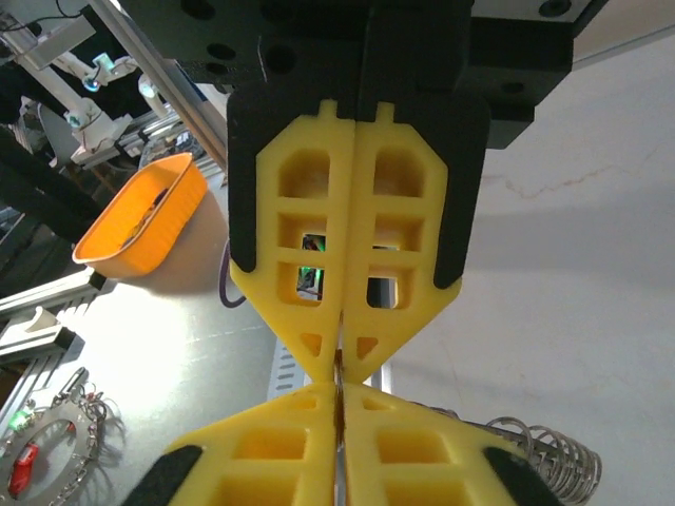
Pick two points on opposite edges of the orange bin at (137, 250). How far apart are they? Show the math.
Actual size ≈ 23.0 cm
Edge pixels: (102, 274), (192, 161)
Apparent size = √((192 - 102)² + (274 - 161)²) = 144 px
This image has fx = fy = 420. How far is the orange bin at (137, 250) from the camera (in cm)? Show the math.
Distance = focal length · actual size / apparent size = 420 · 23.0 / 144 = 67.1 cm
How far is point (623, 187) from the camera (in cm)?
38.4
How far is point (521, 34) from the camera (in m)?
0.097
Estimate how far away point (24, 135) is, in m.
3.074
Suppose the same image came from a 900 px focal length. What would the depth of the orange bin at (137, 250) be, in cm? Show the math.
Distance = focal length · actual size / apparent size = 900 · 23.0 / 144 = 143.8 cm
